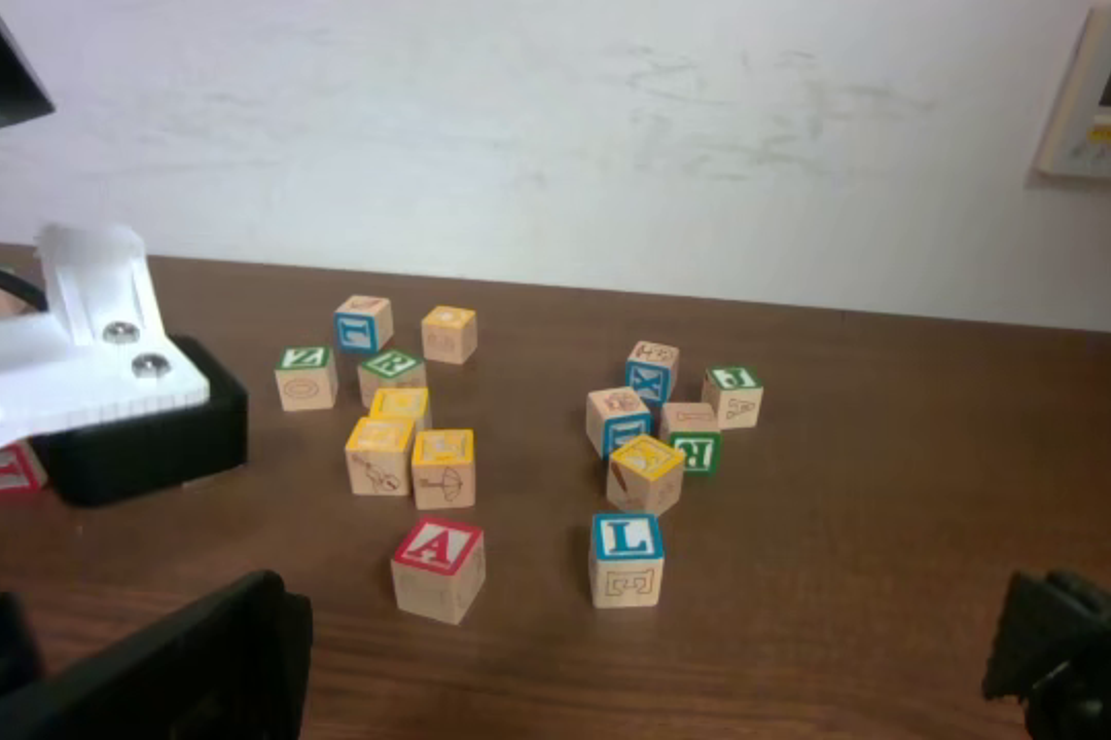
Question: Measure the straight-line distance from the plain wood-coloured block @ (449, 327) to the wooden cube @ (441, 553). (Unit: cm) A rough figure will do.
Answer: Around 23cm.

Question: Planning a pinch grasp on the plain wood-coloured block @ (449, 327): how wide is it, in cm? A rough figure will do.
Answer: Around 4cm.

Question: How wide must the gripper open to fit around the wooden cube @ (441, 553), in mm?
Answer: Around 40mm.

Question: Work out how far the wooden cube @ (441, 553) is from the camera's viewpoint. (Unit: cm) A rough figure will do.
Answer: Around 29cm.

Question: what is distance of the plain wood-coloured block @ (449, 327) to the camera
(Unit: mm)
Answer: Around 479mm.

